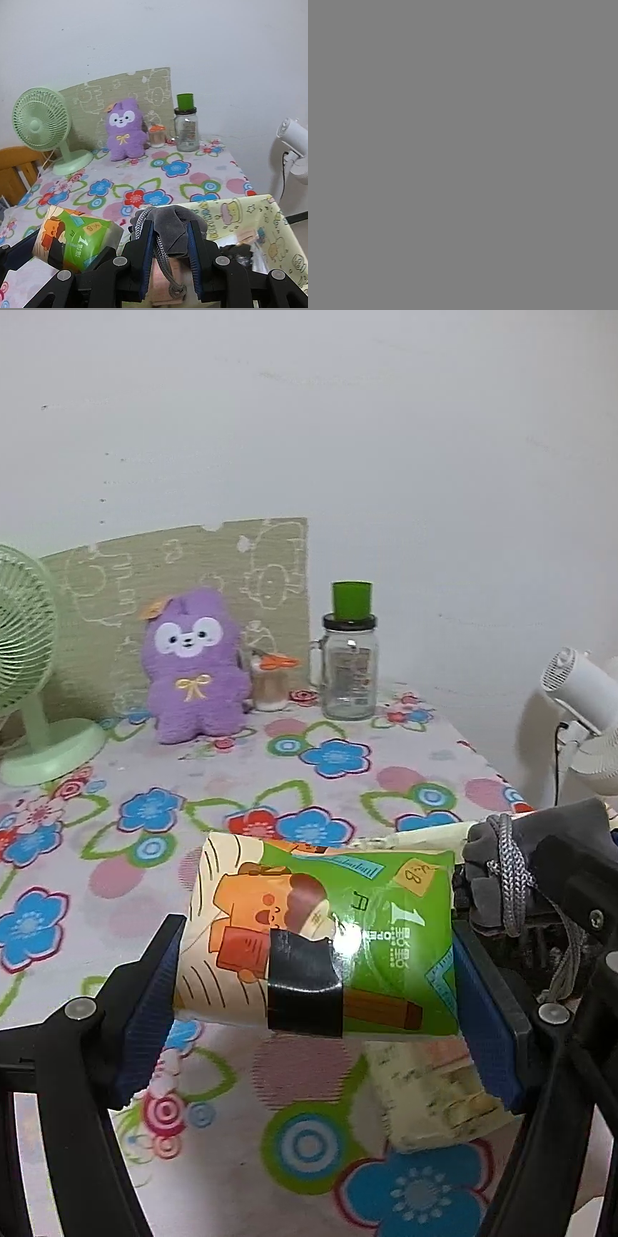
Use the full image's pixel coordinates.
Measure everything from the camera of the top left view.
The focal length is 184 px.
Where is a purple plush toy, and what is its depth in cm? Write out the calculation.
Location: (124, 131)
Endpoints: (107, 134), (144, 125)
Span in pixels = √((144 - 107)² + (134 - 125)²) = 38 px
Actual span ≈ 12.7 cm
Distance from the camera = focal length × actual span / span in pixels = 184 × 12.7 / 38 = 61.5 cm
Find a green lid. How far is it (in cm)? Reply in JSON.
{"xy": [185, 102], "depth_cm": 51.4}
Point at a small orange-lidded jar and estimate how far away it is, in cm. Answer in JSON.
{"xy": [157, 136], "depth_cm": 62.8}
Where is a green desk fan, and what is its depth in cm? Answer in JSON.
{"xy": [44, 127], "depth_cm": 43.3}
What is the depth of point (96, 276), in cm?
6.6
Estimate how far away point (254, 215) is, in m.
0.253
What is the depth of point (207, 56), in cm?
54.4
